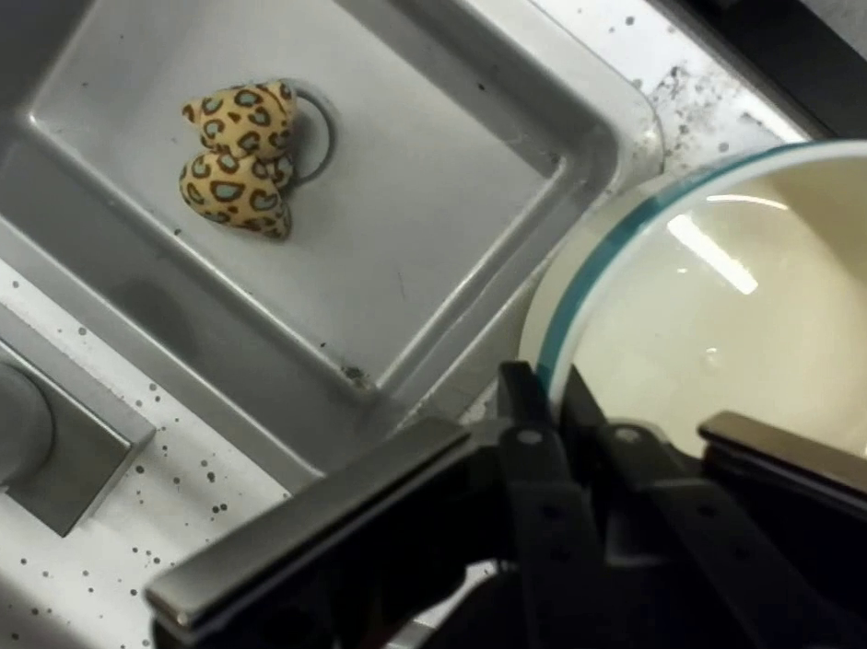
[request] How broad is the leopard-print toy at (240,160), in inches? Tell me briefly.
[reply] The true width of the leopard-print toy at (240,160) is 1.6 inches.
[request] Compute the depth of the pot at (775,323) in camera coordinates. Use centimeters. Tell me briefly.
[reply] Relative to the camera, the pot at (775,323) sits at a depth of 20.3 centimeters.
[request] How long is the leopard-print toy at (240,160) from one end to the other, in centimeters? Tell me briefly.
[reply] Measured end to end, the leopard-print toy at (240,160) is approximately 6.0 centimeters.
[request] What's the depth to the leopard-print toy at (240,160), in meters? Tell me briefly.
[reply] The camera is separated from the leopard-print toy at (240,160) by 0.287 meters.
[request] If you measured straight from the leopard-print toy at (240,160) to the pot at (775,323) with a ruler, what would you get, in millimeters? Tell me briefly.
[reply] The distance of the leopard-print toy at (240,160) from the pot at (775,323) is about 214 millimeters.
